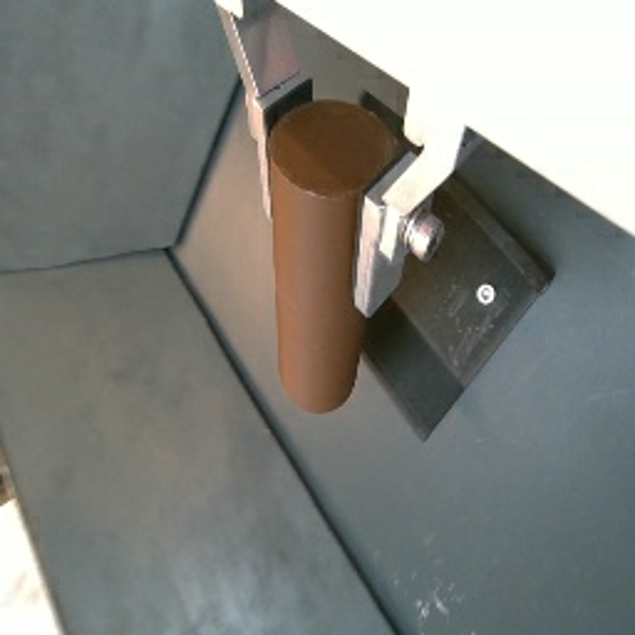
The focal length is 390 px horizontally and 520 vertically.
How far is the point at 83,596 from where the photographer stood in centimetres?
31.4

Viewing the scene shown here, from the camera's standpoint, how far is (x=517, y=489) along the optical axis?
0.253 meters

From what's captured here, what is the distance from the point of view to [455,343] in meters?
0.260

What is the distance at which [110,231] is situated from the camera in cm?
40.5

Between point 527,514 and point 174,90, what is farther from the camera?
point 174,90

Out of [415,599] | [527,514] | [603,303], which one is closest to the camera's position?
[603,303]

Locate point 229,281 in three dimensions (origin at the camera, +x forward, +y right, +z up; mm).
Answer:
(380, -79, 26)

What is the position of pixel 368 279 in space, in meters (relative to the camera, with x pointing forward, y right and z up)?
(0.123, 0.018, 0.009)

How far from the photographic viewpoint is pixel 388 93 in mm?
277

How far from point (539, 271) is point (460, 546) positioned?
173 mm

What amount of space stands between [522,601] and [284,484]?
0.615ft

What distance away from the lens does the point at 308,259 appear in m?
0.127

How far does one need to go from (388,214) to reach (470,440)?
0.204 meters

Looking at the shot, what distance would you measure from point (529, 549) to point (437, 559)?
0.210ft

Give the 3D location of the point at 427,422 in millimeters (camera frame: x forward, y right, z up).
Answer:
(249, 76, -51)

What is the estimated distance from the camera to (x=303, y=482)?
1.149 feet

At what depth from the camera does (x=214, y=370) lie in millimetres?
375

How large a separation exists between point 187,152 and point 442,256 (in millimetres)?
251

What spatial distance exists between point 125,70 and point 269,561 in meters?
0.341

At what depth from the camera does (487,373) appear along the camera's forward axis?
0.257 metres

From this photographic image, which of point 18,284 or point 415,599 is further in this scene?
point 18,284

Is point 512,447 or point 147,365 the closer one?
point 512,447

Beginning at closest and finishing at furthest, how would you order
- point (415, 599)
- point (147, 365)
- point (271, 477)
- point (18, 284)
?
point (415, 599) → point (271, 477) → point (147, 365) → point (18, 284)
